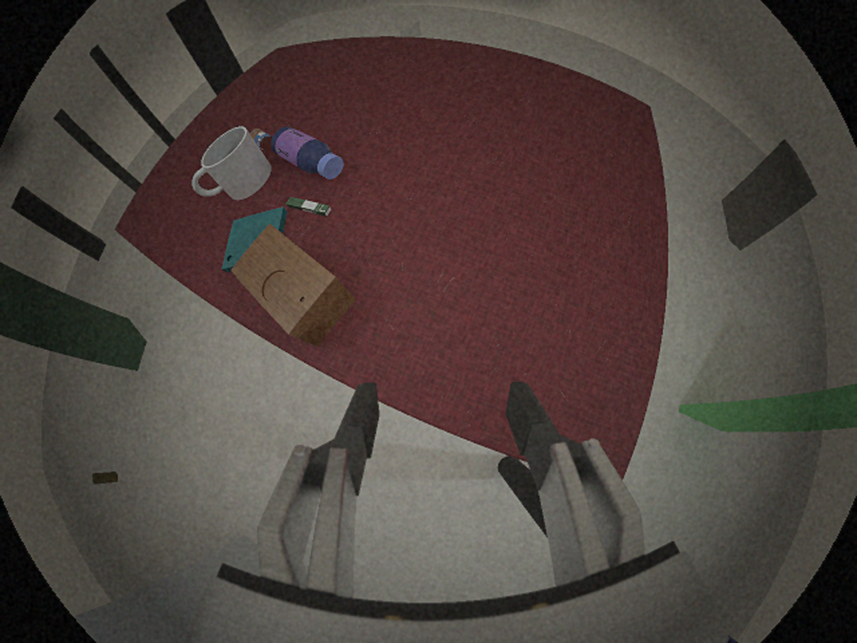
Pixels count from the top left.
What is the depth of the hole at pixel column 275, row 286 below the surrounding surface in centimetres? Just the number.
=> 0.3
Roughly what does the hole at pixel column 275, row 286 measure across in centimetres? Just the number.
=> 3.0
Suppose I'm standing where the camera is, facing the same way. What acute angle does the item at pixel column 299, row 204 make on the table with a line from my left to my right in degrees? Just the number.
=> 23
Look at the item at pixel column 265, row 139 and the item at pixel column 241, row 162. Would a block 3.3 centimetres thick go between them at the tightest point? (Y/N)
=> N.
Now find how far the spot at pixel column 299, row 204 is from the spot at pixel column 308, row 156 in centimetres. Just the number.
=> 6.1
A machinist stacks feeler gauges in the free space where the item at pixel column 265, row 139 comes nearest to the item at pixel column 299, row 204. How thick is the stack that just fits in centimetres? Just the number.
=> 14.6
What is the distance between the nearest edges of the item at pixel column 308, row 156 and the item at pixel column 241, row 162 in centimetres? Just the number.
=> 1.4
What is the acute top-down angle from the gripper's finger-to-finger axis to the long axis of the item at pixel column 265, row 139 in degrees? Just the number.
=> 43
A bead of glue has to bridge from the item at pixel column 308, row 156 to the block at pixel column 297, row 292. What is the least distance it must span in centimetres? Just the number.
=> 9.2
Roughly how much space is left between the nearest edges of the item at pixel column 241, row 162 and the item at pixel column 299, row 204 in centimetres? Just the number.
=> 7.4
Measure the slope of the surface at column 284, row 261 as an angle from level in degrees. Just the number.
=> 0
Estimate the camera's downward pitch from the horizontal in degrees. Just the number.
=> 75
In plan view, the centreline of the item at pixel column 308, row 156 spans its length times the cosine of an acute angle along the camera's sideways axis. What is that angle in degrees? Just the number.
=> 41
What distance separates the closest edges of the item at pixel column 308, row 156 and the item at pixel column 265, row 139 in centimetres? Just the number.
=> 4.6
